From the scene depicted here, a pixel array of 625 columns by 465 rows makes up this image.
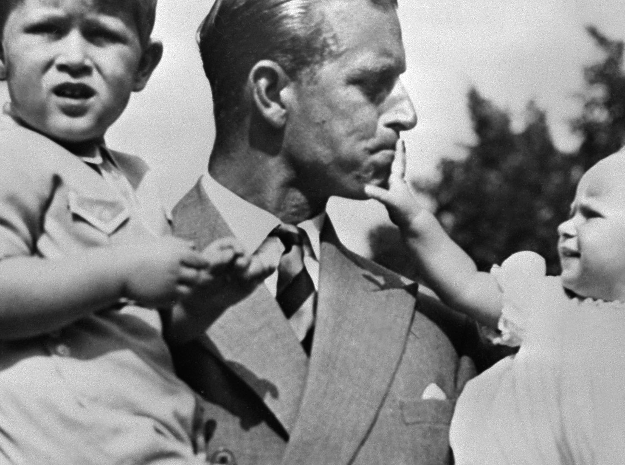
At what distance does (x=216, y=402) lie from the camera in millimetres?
2728

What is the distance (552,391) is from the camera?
2.74 m

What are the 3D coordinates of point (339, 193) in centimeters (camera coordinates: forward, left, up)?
(295, -6, 8)

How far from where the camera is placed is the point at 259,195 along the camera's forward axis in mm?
2942

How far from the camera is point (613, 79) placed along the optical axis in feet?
30.6

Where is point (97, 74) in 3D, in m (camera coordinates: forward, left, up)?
(2.70, 0.40, 0.30)

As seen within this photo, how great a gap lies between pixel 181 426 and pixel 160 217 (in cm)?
44

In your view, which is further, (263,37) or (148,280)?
(263,37)

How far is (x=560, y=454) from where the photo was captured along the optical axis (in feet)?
8.80

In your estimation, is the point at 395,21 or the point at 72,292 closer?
the point at 72,292

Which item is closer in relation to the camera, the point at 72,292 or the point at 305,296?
the point at 72,292

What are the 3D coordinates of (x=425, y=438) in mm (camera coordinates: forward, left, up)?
(2818, -228, -417)

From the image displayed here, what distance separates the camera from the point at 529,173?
9612 millimetres

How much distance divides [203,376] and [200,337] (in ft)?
0.26

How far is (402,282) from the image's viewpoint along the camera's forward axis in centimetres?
302

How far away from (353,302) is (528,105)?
646 cm

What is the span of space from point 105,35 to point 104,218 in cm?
35

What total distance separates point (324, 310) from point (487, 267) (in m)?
5.62

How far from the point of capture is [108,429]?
249 cm

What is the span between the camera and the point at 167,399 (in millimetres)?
2578

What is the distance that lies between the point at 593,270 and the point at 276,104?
74 cm
